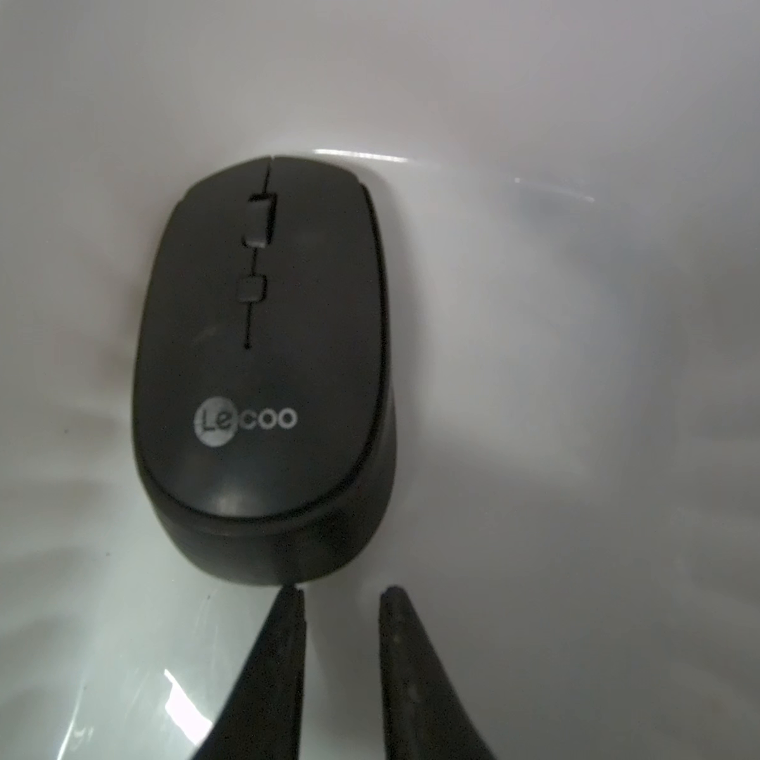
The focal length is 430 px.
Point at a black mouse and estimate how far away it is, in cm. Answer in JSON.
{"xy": [265, 441], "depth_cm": 8.4}
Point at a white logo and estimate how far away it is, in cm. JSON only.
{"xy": [218, 420], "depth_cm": 8.6}
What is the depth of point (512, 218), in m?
0.123
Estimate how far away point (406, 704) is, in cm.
6.6
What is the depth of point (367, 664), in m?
0.106
